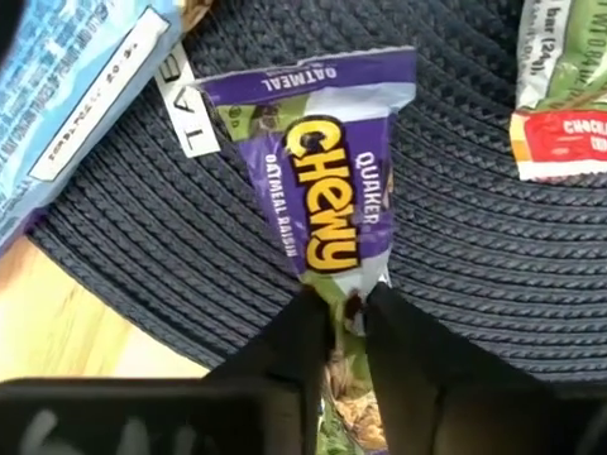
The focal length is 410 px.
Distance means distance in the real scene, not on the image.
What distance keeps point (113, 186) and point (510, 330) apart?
0.12 m

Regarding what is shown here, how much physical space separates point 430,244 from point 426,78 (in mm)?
44

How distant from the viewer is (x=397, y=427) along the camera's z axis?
0.256ft

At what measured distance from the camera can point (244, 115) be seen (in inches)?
3.30

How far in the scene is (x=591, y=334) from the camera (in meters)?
0.12

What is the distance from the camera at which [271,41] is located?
97mm

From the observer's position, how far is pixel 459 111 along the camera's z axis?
0.334 ft

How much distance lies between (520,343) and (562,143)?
0.07 metres

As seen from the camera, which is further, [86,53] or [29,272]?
[29,272]

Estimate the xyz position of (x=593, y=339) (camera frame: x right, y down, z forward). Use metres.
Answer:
(0.091, 0.035, 0.126)

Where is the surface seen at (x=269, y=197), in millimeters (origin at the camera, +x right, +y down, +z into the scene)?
(-7, -6, 87)

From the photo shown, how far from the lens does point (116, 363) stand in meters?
0.14

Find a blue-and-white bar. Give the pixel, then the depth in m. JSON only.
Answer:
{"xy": [36, 133], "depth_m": 0.089}

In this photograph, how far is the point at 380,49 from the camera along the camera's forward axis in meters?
0.10

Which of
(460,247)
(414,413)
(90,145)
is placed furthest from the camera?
(460,247)

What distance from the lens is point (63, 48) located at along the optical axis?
0.08m

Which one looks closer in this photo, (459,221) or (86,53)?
(86,53)
